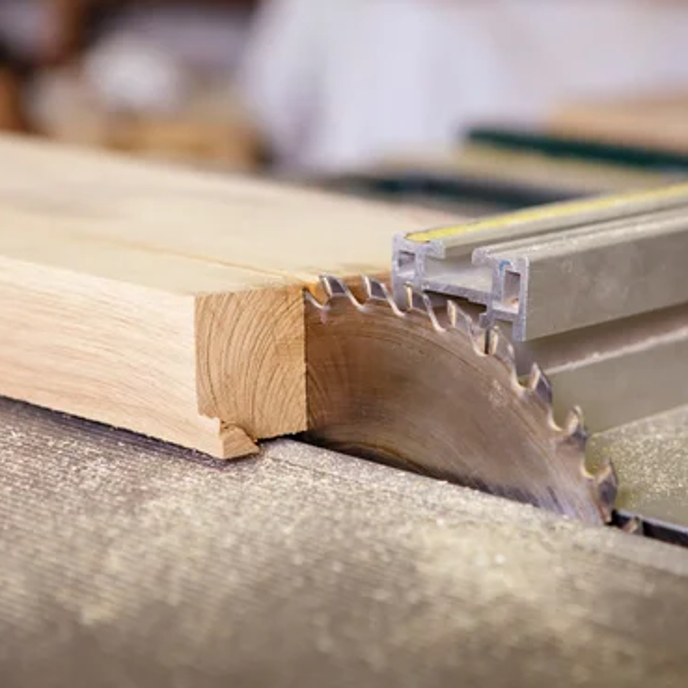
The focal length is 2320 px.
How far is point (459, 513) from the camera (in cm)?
91.9
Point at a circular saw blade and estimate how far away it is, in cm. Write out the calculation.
Position in the image: (440, 399)
Opposite edges: (306, 321), (612, 500)
Span in the image = sqrt((612 - 306)**2 + (500 - 321)**2) = 355 px
Real span ~ 14.5 cm
Depth = focal length * real span / span in the image = 2320 * 14.5 / 355 = 94.8 cm
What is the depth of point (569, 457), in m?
0.930
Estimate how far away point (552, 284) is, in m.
0.951
